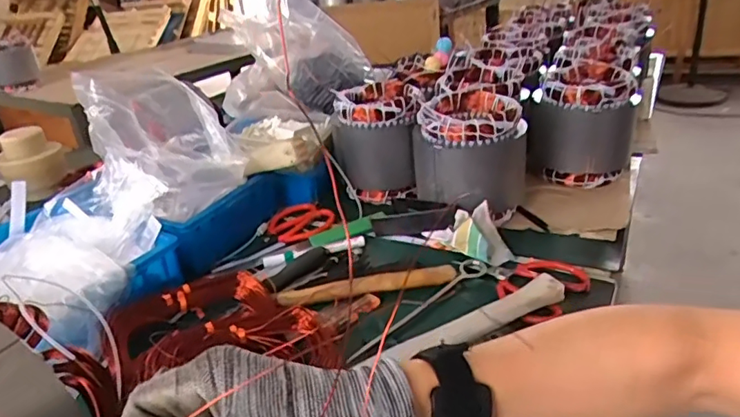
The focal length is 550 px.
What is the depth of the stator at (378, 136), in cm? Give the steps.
Edges: (386, 79), (386, 194)
Real size across the line of sight ≈ 18.9 cm
Apparent size = 194 - 79 = 115 px
Distance from the camera = focal length · real size / apparent size = 550 · 18.9 / 115 = 90.4 cm
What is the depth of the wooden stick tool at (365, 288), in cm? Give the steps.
Edges: (276, 300), (456, 271)
Real size across the line of sight ≈ 22.3 cm
Apparent size = √((456 - 276)² + (300 - 271)²) = 182 px
Distance from the camera = focal length · real size / apparent size = 550 · 22.3 / 182 = 67.4 cm
